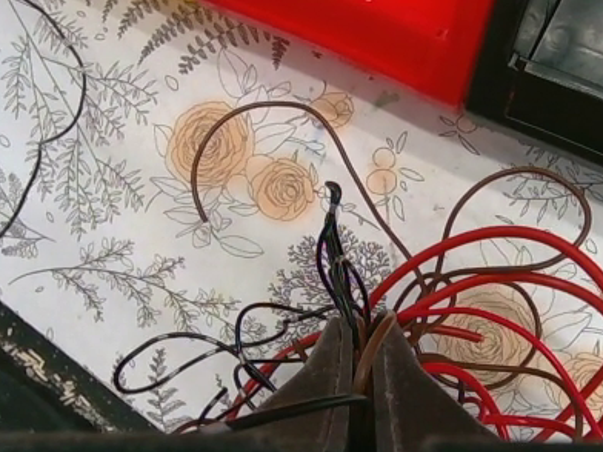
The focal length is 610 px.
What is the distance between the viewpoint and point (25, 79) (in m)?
0.311

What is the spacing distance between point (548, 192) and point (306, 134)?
0.103m

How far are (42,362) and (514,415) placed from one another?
21.5cm

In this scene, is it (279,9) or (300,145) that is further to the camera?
(300,145)

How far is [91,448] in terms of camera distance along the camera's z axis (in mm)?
34

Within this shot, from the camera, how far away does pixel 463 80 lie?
0.207 m

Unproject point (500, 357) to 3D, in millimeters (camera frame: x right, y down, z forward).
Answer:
(77, 51, 224)

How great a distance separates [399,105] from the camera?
25.3 cm

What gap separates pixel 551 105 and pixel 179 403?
0.622 feet

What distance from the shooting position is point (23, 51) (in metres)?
0.314

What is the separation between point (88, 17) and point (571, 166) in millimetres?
233

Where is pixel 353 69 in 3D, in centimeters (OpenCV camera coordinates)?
(2.3, -6.7, 26.1)

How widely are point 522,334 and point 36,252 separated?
0.220 m

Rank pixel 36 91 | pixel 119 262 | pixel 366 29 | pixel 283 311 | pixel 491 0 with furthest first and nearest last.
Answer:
1. pixel 36 91
2. pixel 119 262
3. pixel 283 311
4. pixel 366 29
5. pixel 491 0

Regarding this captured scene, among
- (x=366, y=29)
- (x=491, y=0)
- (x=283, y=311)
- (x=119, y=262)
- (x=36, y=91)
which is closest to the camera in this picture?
(x=491, y=0)

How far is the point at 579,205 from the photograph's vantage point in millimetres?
224

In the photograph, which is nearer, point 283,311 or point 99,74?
point 283,311

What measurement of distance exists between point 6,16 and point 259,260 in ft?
0.603

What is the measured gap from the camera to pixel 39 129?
0.304 meters

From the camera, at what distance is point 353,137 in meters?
0.256

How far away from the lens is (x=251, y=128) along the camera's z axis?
0.888ft

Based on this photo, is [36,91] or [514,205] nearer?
[514,205]

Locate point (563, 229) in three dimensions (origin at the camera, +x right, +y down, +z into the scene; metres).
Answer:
(0.102, 0.001, 0.224)
